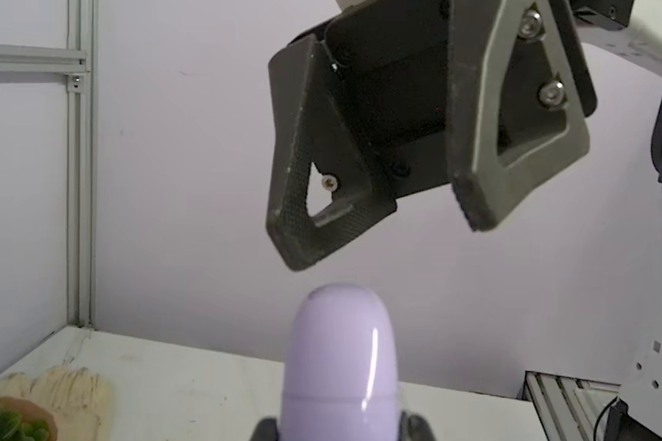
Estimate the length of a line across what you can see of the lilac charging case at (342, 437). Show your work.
Physical span: about 2.0 cm
Edge pixels: (278, 436), (398, 439)
Span in the image = sqrt((398 - 278)^2 + (439 - 436)^2) = 120 px
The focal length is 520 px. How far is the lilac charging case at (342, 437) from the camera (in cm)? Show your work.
Distance from the camera = focal length * physical span / span in the image = 520 * 2.0 / 120 = 8.7 cm
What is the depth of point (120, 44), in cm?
79.9
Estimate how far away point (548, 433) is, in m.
0.664
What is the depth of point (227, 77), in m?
0.787
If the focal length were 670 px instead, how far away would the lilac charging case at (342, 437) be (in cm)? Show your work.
Distance from the camera = focal length * physical span / span in the image = 670 * 2.0 / 120 = 11.2 cm
